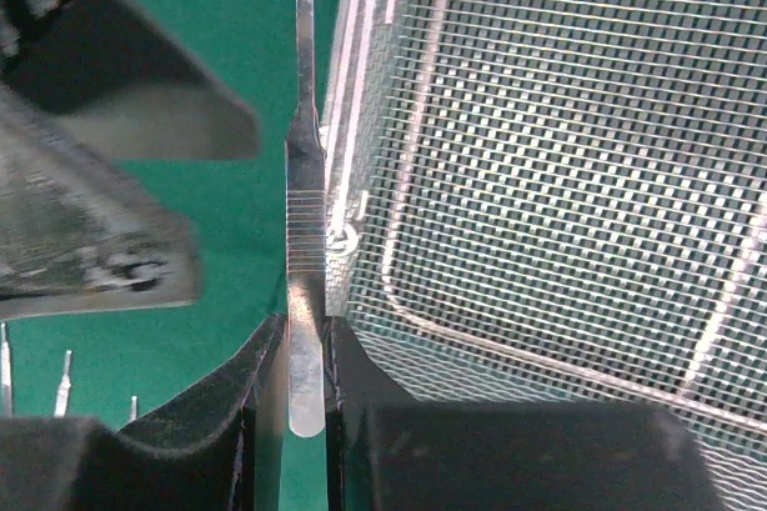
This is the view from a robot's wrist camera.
- tool tip to the green cloth at (219, 4) along axis (millimeters): 215
- the green cloth at (219, 4) lateral side: left
